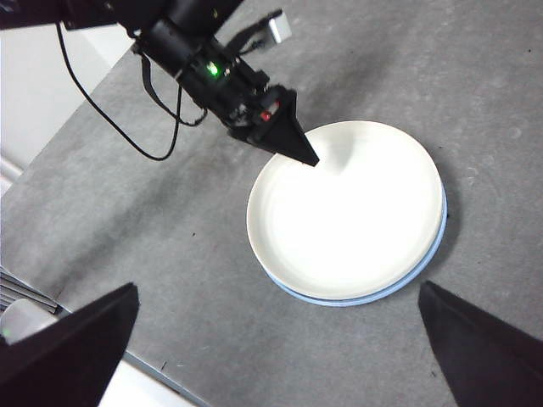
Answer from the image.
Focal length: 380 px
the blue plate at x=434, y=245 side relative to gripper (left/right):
right
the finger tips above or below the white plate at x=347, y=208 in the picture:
below
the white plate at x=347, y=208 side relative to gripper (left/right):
right
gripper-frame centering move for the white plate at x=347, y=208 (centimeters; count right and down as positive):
(7.4, 8.3)
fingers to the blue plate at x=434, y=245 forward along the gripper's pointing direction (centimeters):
20.6
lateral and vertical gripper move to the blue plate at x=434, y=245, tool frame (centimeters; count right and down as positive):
(14.2, 9.0)
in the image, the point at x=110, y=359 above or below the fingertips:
below
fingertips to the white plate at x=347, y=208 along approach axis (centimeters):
27.9
